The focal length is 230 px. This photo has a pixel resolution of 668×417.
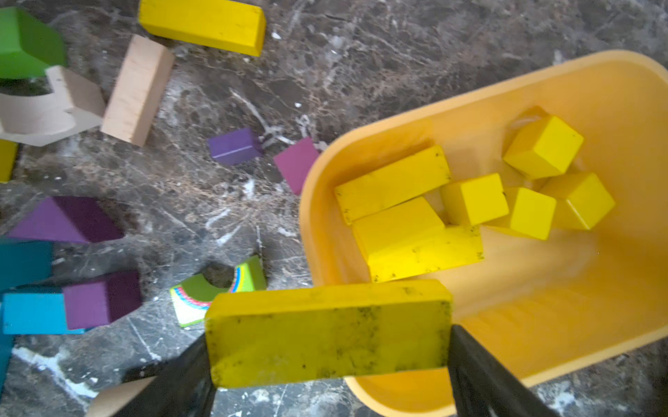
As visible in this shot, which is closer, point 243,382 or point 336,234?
point 243,382

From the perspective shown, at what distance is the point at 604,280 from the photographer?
0.604 ft

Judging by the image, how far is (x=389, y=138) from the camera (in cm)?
15.0

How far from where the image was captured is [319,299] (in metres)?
0.088

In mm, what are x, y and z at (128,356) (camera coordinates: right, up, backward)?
(-169, -116, -193)

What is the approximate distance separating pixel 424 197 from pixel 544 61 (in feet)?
0.515

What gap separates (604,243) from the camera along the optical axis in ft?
0.634

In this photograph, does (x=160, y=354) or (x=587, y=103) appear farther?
(x=160, y=354)

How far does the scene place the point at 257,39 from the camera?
7.28 inches

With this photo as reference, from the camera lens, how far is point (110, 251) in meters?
0.192

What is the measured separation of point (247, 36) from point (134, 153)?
0.128 m

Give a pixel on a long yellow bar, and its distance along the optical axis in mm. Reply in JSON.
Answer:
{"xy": [325, 317], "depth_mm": 84}

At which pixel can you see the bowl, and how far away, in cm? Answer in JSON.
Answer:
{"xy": [597, 83], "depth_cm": 15.2}

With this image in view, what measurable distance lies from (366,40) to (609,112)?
183 millimetres

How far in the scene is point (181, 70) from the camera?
19.4 centimetres

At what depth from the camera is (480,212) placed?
0.169 meters

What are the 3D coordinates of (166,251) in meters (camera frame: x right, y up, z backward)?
(-0.138, -0.034, -0.194)

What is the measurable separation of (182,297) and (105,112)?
0.154m

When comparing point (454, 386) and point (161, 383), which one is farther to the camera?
point (454, 386)
